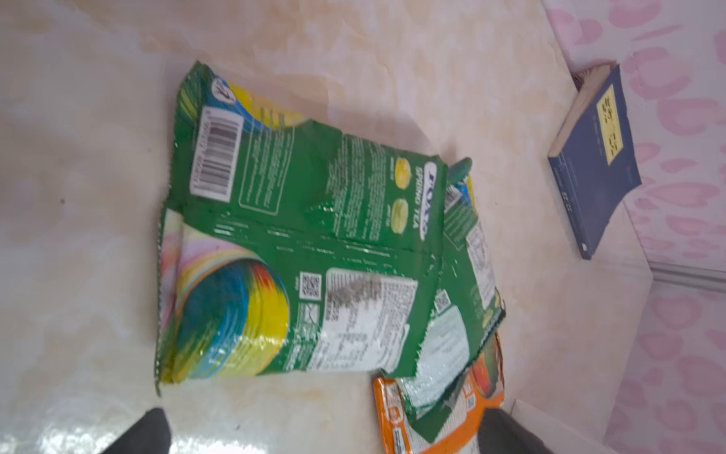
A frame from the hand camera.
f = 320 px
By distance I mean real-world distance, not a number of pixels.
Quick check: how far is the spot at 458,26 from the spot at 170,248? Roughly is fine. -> 0.25 meters
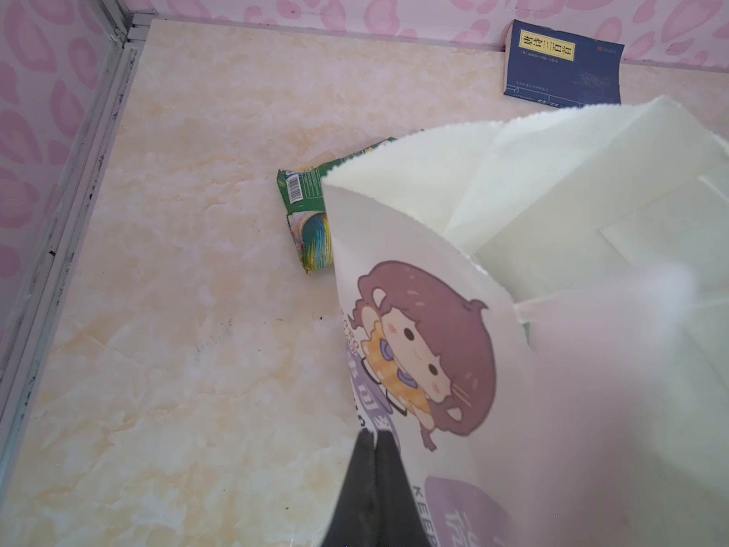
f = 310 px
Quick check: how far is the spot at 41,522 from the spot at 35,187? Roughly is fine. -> 0.34 meters
